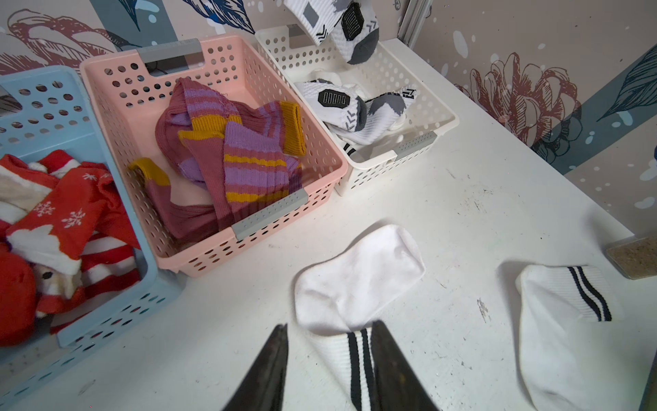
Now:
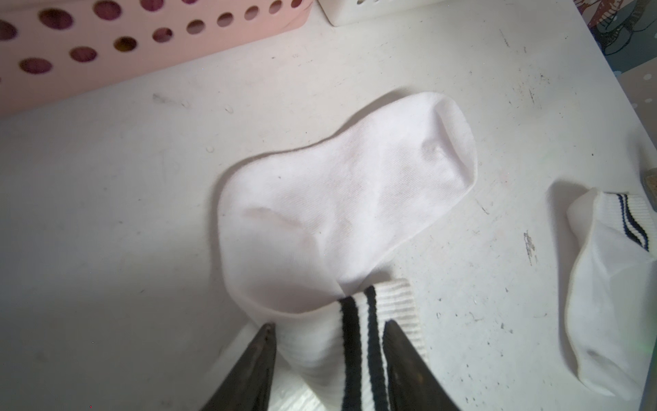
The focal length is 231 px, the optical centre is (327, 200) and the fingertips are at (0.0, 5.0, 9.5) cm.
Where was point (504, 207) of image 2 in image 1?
[458, 282]
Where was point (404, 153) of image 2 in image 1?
[383, 256]
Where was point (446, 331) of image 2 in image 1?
[418, 362]
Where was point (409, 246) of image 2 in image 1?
[390, 308]
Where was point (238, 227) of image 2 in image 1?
[302, 299]
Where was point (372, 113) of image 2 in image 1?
[362, 238]
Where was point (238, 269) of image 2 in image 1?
[303, 318]
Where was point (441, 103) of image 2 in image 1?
[398, 229]
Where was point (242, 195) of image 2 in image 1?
[304, 284]
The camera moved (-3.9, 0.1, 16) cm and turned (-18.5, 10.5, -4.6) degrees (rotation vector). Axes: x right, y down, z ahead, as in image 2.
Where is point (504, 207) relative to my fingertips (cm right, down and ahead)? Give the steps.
Same point in image 1: (458, 282)
Lens distortion: small
Corrected for the turn = (458, 282) rotated by (18.5, -10.5, 4.6) degrees = (398, 208)
Shift in x = 398 − 504 = -106 px
Pixels from centre = 398 − 327 = 71 px
Depth = (focal length × move right − pixels from centre × move ahead) / shift = (231 × (-3.9) − 71 × 16) / (-106) = (-900.9 − 1136) / (-106) = -2036.9 / (-106) = 19.2 cm
Right of the camera = (x − centre x) × depth / focal length = (504 − 327) × 19.2 / 231 = 14.7 cm
Down from the camera = (y − centre y) × depth / focal length = (207 − 200) × 19.2 / 231 = 0.6 cm
Offset = (right, down, depth) − fingertips = (14.7, 0.6, 19.2) − (0.0, 5.0, 9.5) = (14.7, -4.4, 9.7) cm
If I closed now, would that point be between the fingertips? no
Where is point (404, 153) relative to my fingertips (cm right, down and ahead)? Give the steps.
Same point in image 1: (383, 256)
Lens distortion: small
Corrected for the turn = (383, 256) rotated by (18.5, -10.5, 4.6) degrees = (337, 182)
Shift in x = 337 − 404 = -67 px
Pixels from centre = 337 − 327 = 10 px
Depth = (focal length × move right − pixels from centre × move ahead) / shift = (231 × (-3.9) − 10 × 16) / (-67) = (-900.9 − 160) / (-67) = -1060.9 / (-67) = 15.8 cm
Right of the camera ≈ 5.3 cm
Down from the camera ≈ -3.0 cm
Offset = (right, down, depth) − fingertips = (5.3, -3.0, 15.8) − (0.0, 5.0, 9.5) = (5.3, -8.0, 6.3) cm
If I closed now, would that point be between the fingertips? no
